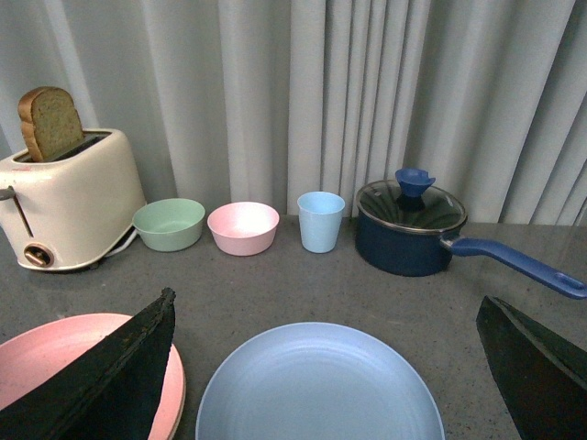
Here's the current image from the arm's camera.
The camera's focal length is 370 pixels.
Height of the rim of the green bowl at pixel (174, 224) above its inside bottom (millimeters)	36
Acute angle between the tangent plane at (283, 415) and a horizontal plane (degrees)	1
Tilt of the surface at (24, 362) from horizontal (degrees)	30
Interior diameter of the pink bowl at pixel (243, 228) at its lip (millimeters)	110
